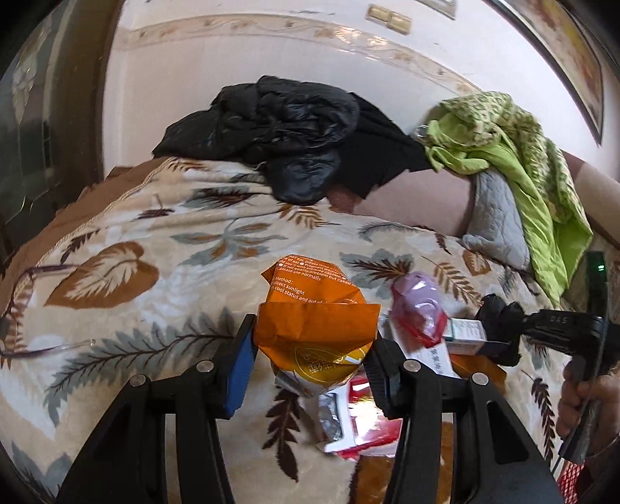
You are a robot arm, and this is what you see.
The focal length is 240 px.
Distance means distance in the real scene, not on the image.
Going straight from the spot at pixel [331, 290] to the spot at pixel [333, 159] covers 19.1 inches.
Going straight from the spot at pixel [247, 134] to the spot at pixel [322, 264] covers 18.8 inches.
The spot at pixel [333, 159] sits 20.8 inches from the camera.
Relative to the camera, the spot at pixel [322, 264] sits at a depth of 5.2 inches.
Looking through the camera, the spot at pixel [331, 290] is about 4.4 inches away.
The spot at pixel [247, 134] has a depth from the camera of 19.0 inches.
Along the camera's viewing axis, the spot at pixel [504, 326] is 8.3 inches out.
